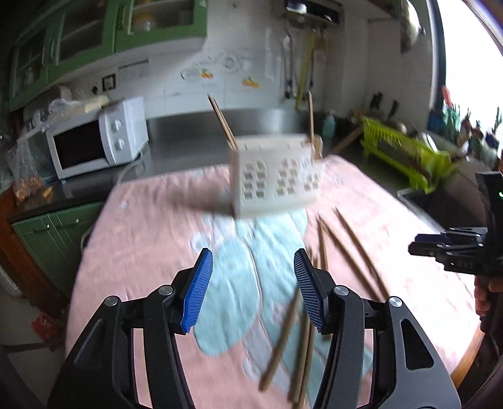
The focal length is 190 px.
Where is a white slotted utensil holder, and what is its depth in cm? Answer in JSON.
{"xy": [276, 176], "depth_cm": 33.9}
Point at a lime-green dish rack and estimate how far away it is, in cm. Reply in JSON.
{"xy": [405, 157], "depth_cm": 56.9}
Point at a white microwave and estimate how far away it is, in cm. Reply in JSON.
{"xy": [97, 141], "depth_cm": 53.3}
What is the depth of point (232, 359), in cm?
16.8
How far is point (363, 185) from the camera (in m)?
0.512
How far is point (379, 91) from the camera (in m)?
0.854
